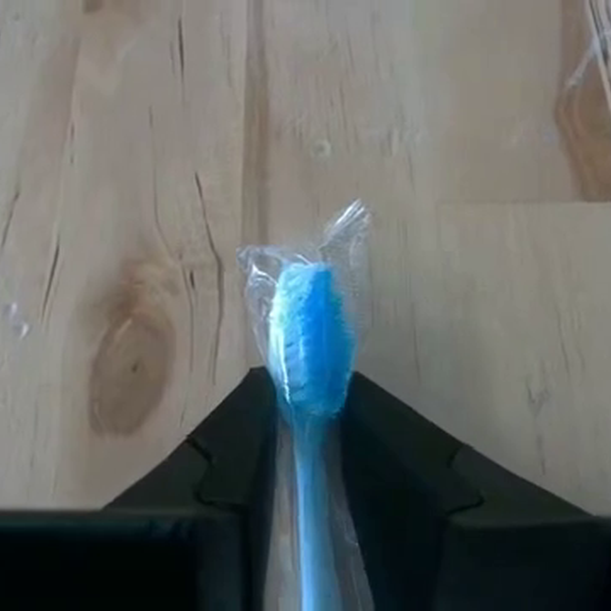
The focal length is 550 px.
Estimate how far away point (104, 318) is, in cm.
11.8
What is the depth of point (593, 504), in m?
0.10
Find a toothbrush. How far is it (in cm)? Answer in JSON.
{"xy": [311, 338], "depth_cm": 10.1}
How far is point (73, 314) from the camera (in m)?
0.12
